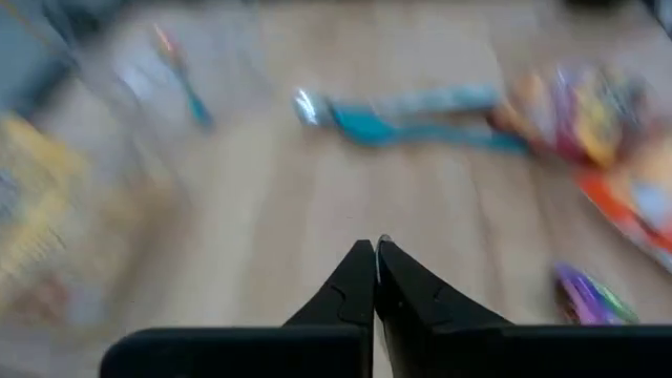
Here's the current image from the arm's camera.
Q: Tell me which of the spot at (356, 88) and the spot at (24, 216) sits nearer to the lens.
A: spot at (24, 216)
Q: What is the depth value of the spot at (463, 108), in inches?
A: 13.2
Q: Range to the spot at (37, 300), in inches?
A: 8.9
